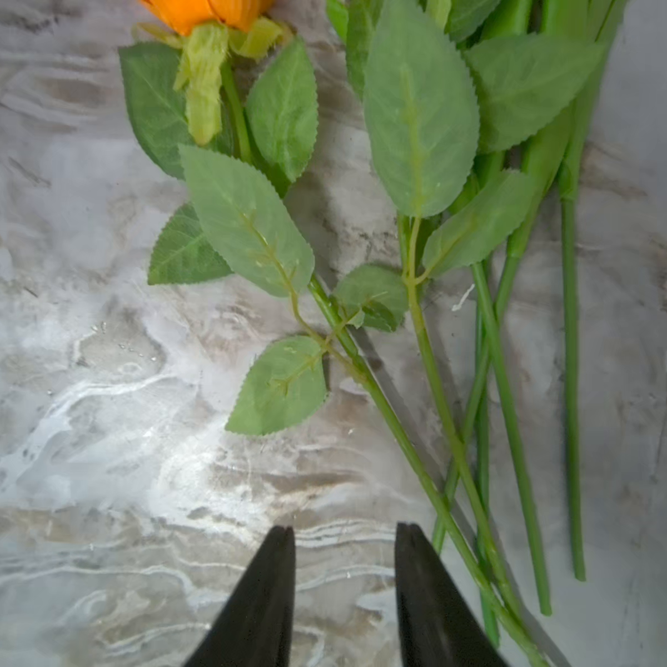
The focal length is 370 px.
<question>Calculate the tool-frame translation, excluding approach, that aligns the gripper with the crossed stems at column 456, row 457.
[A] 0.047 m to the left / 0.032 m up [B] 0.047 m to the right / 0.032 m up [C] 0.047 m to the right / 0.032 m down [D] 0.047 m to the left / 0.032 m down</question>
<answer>C</answer>
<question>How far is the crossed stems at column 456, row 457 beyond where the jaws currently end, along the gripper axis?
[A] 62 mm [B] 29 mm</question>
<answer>A</answer>
